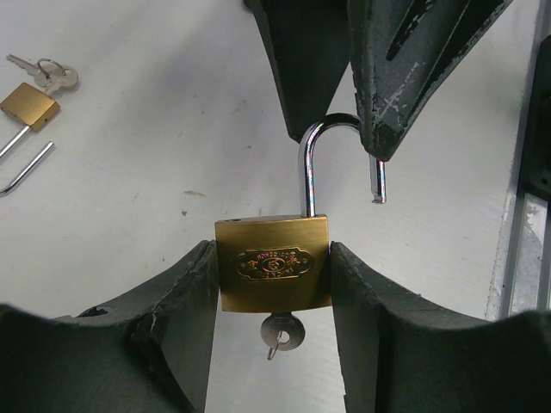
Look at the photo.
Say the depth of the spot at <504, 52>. 345 millimetres
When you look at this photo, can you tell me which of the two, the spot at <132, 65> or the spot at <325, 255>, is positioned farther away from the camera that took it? the spot at <132, 65>
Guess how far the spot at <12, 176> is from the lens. 231 millimetres
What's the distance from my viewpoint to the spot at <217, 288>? 140 millimetres
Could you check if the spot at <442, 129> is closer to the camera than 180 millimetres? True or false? false
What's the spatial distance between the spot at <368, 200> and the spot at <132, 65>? 221 millimetres
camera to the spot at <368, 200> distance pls 264 millimetres
